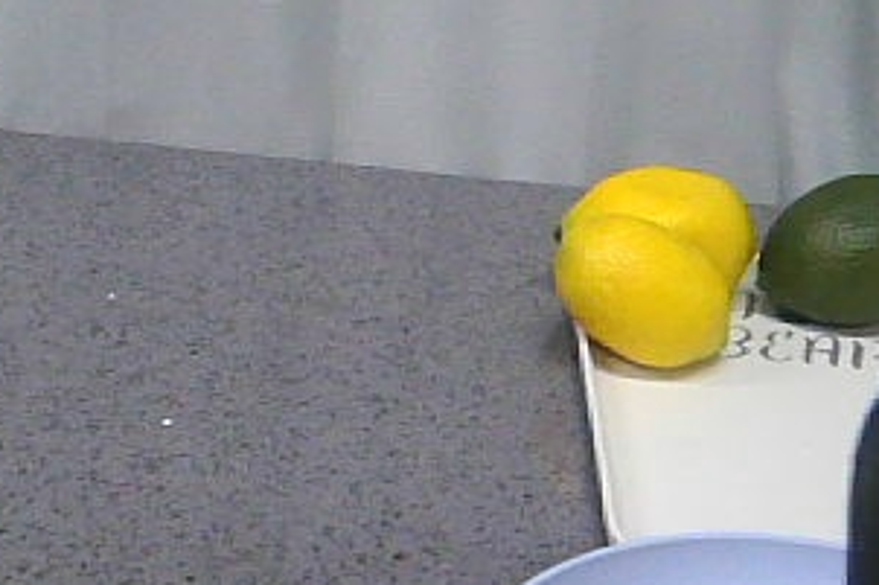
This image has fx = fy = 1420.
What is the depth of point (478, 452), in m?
0.535
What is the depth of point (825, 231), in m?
0.628
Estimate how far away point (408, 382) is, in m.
0.576
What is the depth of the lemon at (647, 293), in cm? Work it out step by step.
Real span ≈ 7.6 cm
Edges: (560, 250), (727, 333)
Span in the image = sqrt((727 - 560)^2 + (333 - 250)^2) = 186 px
Depth = focal length * real span / span in the image = 1420 * 7.6 / 186 = 58.0 cm
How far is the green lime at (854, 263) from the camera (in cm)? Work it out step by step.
Real span ≈ 6.6 cm
Edges: (854, 176), (854, 324)
Span in the image = 324 - 176 = 148 px
Depth = focal length * real span / span in the image = 1420 * 6.6 / 148 = 63.3 cm
